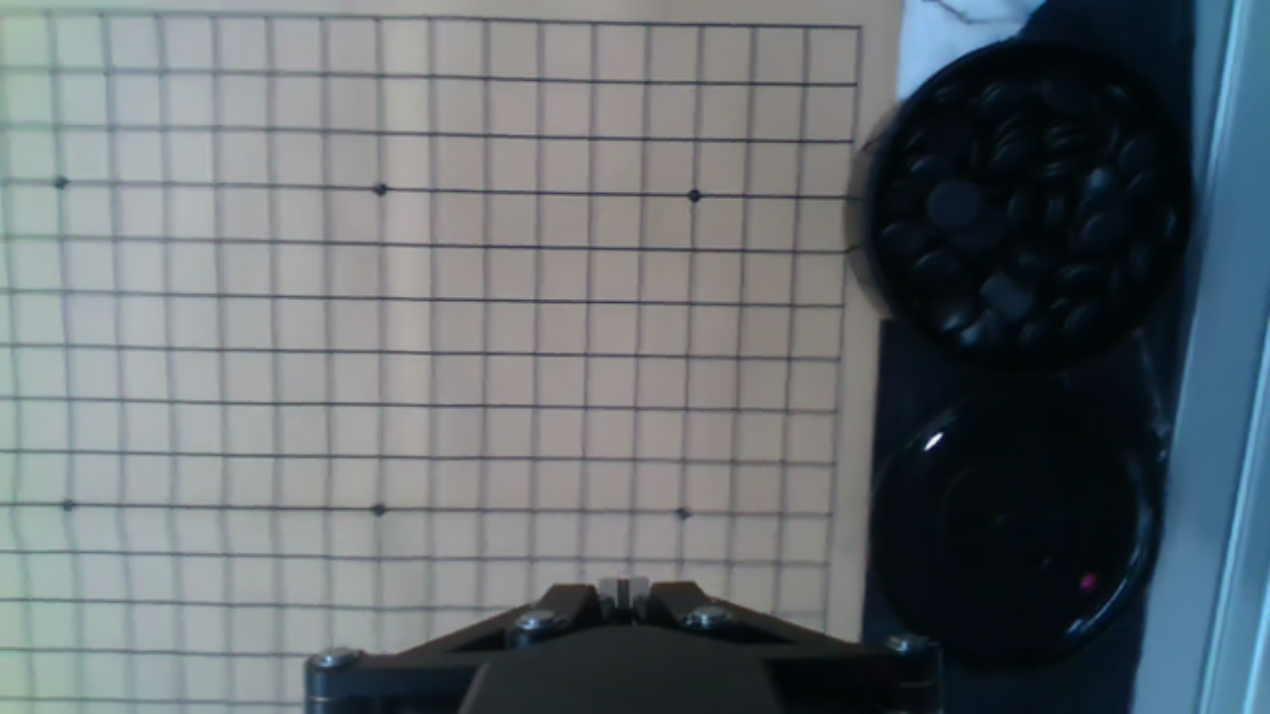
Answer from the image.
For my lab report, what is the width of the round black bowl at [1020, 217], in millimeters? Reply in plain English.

From the image, the width of the round black bowl at [1020, 217] is estimated at 127 millimeters.

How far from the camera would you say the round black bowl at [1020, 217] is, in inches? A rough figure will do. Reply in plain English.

The depth of the round black bowl at [1020, 217] is 14 inches.

